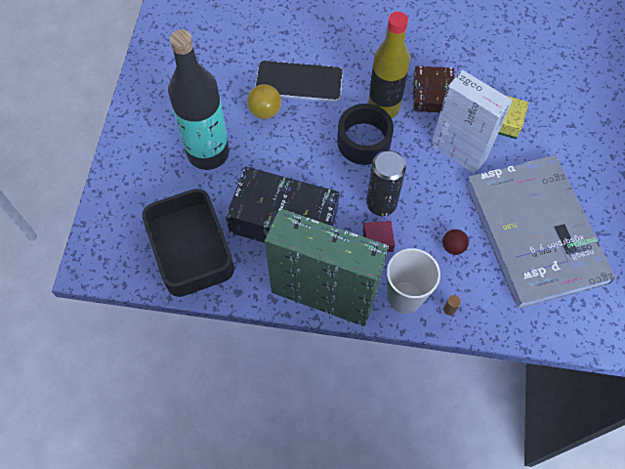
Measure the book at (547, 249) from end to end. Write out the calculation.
Actual size ≈ 24.1 cm
Edges: (513, 165), (567, 295)
Size in the image = √((567 - 513)² + (295 - 165)²) = 141 px
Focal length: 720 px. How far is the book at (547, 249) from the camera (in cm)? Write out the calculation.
Distance from the camera = focal length × actual size / size in the image = 720 × 24.1 / 141 = 123.1 cm
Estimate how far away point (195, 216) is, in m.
1.22
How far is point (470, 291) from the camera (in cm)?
116.7
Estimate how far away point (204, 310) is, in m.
1.15
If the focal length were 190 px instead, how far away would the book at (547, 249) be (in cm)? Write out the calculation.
Distance from the camera = focal length × actual size / size in the image = 190 × 24.1 / 141 = 32.5 cm
